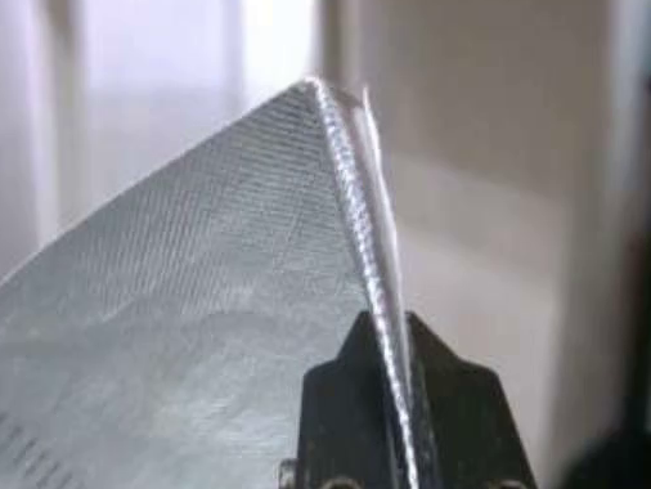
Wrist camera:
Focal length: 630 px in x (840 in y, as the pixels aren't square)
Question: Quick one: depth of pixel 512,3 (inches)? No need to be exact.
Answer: approximately 35 inches

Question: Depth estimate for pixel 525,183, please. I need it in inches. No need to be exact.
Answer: approximately 36 inches

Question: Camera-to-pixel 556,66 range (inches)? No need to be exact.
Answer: approximately 35 inches

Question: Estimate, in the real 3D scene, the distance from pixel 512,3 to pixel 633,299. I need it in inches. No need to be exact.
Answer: approximately 18 inches

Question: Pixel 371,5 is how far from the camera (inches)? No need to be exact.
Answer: approximately 42 inches

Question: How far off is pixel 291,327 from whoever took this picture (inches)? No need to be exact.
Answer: approximately 6 inches

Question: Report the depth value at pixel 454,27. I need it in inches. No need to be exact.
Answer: approximately 38 inches

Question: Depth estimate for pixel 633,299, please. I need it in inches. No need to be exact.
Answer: approximately 42 inches

